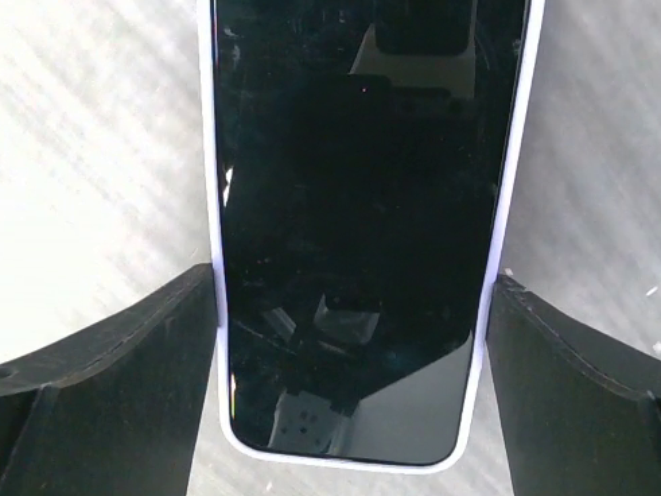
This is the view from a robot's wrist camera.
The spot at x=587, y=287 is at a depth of 15.2 cm.
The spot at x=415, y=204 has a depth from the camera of 12.7 cm.
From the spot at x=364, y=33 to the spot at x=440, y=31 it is 1.7 cm.
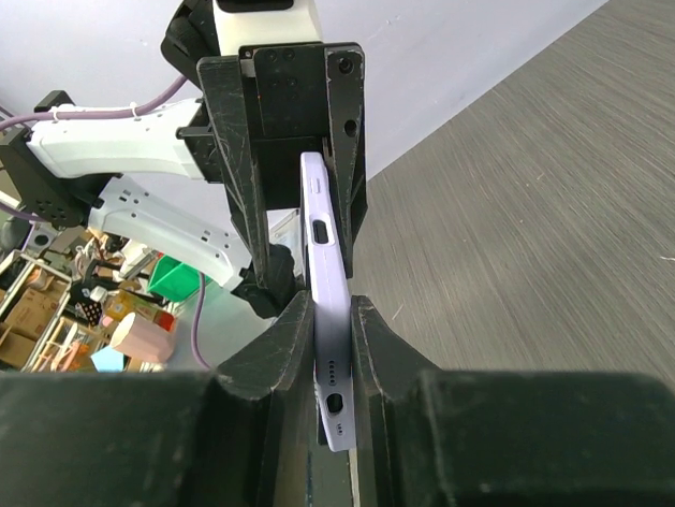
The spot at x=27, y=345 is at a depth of 339.0 cm.
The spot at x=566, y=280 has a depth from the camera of 41.5 cm.
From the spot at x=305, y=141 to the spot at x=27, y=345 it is 408.8 cm.
